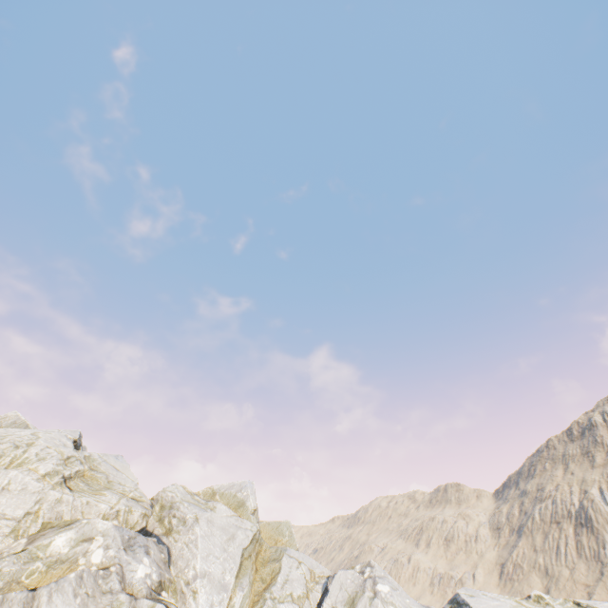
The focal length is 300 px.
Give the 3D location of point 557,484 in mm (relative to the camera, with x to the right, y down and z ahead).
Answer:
(59338, 42193, 71250)

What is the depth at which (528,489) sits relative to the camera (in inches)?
3105

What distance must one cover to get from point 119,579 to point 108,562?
0.99 m

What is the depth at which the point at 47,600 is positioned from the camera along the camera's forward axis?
40.6 ft

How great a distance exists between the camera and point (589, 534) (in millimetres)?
53844

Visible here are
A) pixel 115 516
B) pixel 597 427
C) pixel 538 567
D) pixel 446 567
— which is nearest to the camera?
pixel 115 516

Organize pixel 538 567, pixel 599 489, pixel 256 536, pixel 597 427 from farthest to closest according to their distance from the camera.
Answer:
pixel 597 427 > pixel 599 489 > pixel 538 567 > pixel 256 536

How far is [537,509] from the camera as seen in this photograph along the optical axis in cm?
6794

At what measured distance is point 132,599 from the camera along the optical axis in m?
13.7

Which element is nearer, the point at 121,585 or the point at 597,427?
the point at 121,585

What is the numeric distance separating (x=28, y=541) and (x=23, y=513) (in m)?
1.40

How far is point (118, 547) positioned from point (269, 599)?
28.0ft

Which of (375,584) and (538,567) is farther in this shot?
(538,567)

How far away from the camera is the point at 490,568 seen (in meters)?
63.1

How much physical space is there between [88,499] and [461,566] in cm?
8346

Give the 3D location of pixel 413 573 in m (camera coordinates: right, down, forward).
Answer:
(25.20, 61.85, 69.81)

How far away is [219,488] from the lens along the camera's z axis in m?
22.7

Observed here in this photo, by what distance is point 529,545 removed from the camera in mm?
61031

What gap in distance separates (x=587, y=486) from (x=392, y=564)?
155 ft

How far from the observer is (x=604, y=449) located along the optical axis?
7038 centimetres

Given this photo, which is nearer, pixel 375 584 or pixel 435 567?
pixel 375 584

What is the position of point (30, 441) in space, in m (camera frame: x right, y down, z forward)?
(-17.14, 8.61, 19.08)

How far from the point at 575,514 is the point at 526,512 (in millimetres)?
14398
